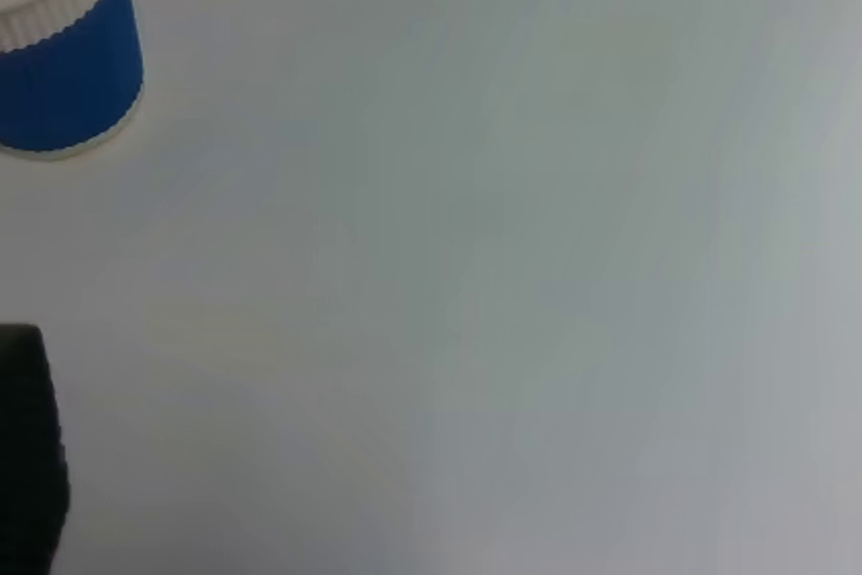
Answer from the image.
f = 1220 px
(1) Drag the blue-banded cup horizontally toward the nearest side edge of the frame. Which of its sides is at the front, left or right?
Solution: Left.
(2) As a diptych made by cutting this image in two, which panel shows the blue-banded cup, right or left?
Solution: Left.
